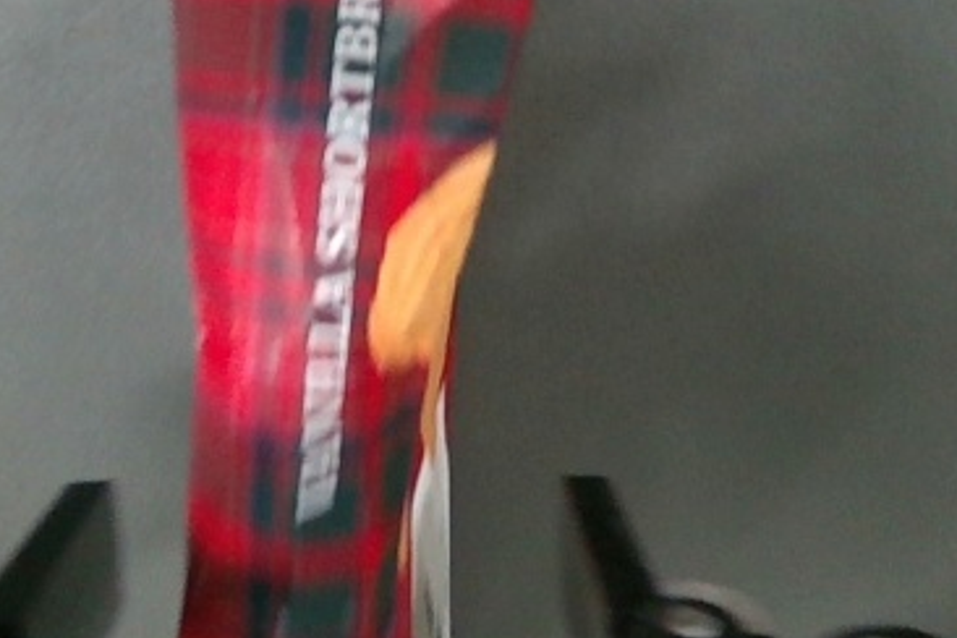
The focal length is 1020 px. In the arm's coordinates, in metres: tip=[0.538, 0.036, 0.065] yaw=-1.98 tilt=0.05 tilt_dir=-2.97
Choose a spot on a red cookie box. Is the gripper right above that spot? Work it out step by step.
Red cookie box: pixel (359, 137)
Going straight down, the gripper lands at: (329, 503)
Error right in the picture ≈ 0.007 m
Error up in the picture ≈ 0.066 m
Picture right, in the arm's axes = (cos(yaw), sin(yaw)) = (cos(-1.98), sin(-1.98)) = (-0.398, -0.917)
Picture up, in the arm's axes = (-sin(yaw), cos(yaw)) = (0.917, -0.398)
Move = error right * picture right + error up * picture up = 0.007 * (-0.398, -0.917) + 0.066 * (0.917, -0.398) = (0.058, -0.033) m
Goal = tip + move = (0.538, 0.036) + (0.058, -0.033) = (0.596, 0.003) m
Length of the move = sqrt(0.058^2 + (-0.033)^2) = 0.067 m
Lined up (within 0.02 m)? 0.067 >= 0.02, so no
